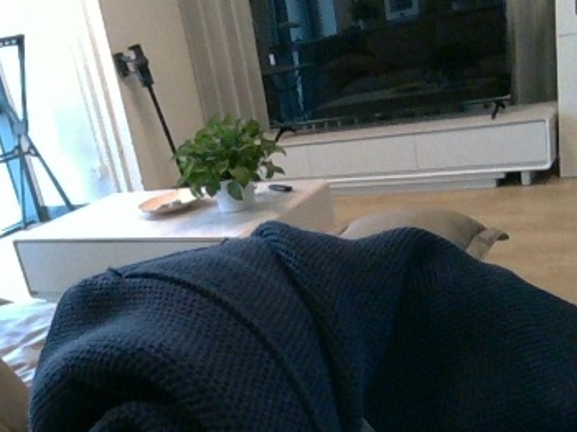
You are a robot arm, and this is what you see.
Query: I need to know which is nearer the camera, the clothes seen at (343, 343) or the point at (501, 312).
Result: The clothes seen at (343, 343), I think.
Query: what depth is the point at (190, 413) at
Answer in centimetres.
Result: Somewhere near 6.1 centimetres.
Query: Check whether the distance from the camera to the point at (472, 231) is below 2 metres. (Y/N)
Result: Y
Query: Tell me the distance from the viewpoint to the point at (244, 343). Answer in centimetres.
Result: 6.6 centimetres, roughly.
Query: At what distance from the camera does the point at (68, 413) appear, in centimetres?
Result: Somewhere near 7.0 centimetres.
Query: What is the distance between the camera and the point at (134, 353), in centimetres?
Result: Somewhere near 6.4 centimetres.
